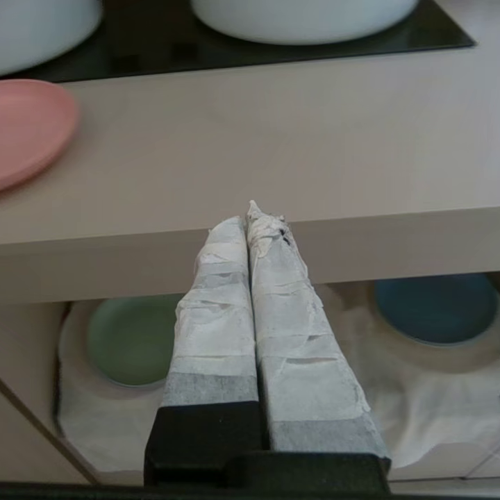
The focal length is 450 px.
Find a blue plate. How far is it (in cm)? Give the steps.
Position in the image: (434, 308)
Endpoints: (380, 314), (498, 306)
Apparent span = sqrt((498 - 380)**2 + (314 - 306)**2) = 118 px
Real span ~ 18.5 cm
Distance from the camera = focal length * real span / apparent span = 450 * 18.5 / 118 = 70.6 cm
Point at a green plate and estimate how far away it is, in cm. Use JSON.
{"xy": [128, 341], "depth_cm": 76.2}
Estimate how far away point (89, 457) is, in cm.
76.3
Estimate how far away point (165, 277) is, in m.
0.397
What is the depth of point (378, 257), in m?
0.385
